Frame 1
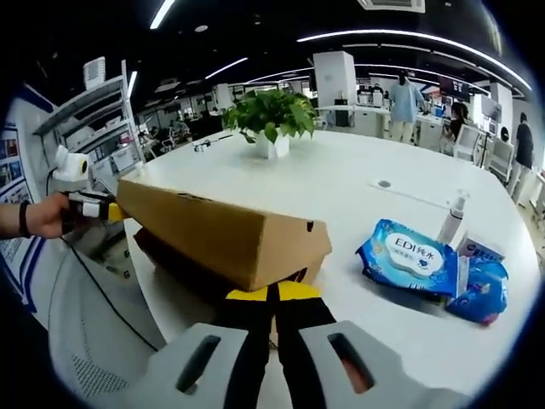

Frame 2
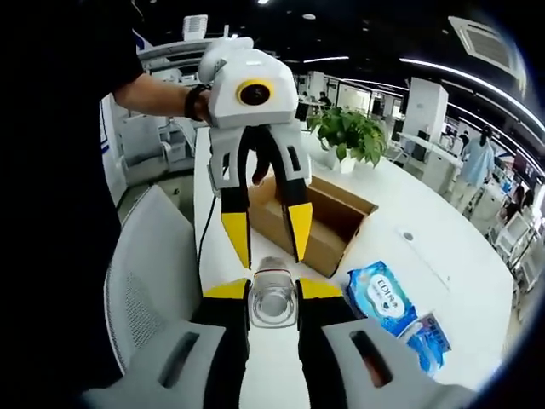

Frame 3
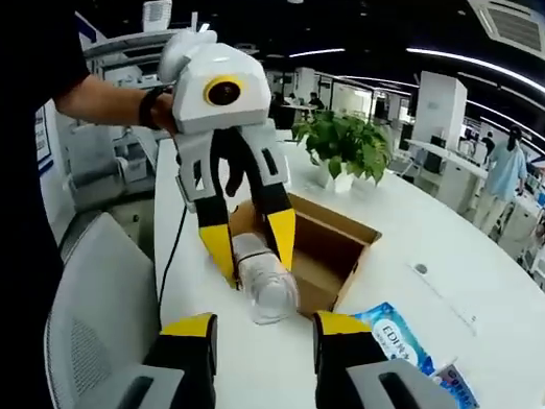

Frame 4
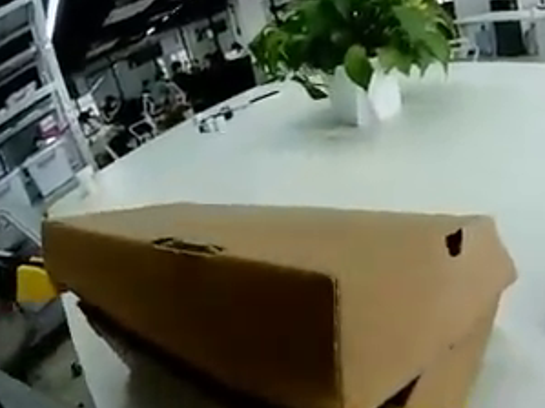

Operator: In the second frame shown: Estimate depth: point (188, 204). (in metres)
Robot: 1.79
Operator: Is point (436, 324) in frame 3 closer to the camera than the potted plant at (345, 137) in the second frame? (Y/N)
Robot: Y
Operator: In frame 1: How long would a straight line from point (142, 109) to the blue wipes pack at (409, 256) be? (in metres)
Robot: 6.39
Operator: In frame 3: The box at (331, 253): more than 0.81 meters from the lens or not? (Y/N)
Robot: N
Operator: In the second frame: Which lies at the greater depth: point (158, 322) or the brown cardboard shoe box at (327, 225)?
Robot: brown cardboard shoe box at (327, 225)
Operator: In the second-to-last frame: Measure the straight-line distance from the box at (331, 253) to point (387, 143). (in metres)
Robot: 0.48
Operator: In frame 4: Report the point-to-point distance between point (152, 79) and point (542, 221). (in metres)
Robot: 6.25
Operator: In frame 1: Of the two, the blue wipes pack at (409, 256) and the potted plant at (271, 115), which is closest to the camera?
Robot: blue wipes pack
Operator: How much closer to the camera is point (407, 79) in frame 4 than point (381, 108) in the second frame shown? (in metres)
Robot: 3.46
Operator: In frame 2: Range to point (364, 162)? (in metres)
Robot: 0.94
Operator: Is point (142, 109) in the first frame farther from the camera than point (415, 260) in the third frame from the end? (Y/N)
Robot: Y
